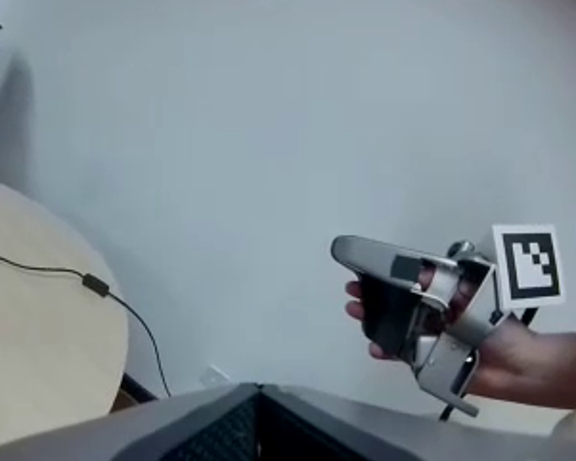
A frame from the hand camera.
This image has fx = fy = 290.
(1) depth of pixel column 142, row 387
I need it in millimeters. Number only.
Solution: 1010
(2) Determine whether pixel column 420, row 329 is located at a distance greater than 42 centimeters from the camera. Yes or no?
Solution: No
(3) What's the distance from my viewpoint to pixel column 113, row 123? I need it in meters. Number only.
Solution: 0.947
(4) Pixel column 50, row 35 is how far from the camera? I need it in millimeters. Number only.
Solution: 973
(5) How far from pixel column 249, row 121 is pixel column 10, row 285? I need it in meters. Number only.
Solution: 0.761
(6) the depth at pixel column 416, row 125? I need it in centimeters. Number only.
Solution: 78.8
